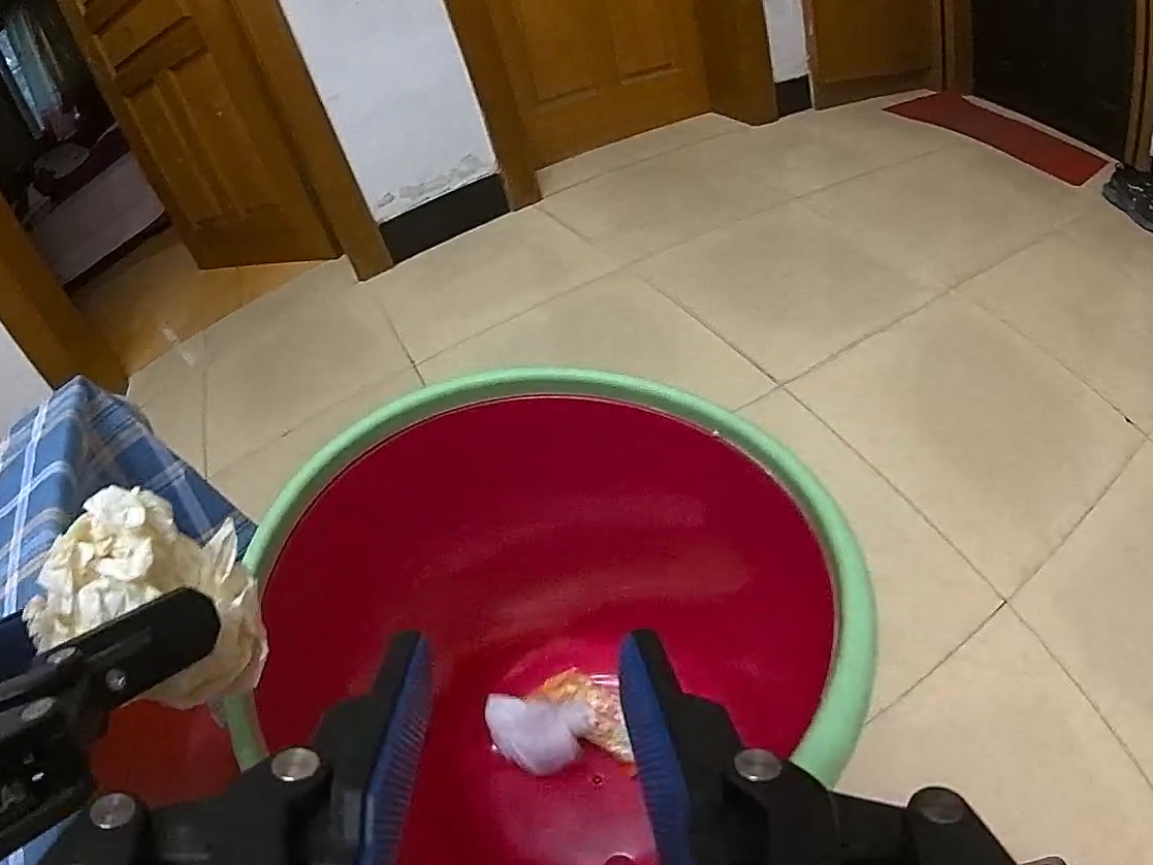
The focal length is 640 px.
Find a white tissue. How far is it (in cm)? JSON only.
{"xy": [539, 735], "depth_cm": 39.1}
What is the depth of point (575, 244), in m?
1.405
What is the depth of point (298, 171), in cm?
149.9
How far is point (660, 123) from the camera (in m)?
1.805
